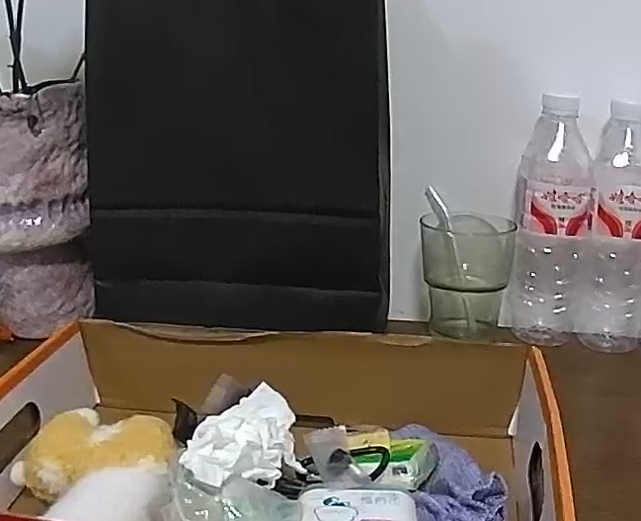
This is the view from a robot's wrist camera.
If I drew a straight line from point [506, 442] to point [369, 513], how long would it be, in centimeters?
Roughly 17.4 cm
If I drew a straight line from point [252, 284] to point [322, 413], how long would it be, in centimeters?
Roughly 15.3 cm
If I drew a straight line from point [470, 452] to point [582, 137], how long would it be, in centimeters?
Roughly 31.1 cm
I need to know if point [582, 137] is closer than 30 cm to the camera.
Nope
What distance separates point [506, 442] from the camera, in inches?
Roughly 18.9 in
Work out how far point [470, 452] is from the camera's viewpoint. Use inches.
Roughly 18.5 in
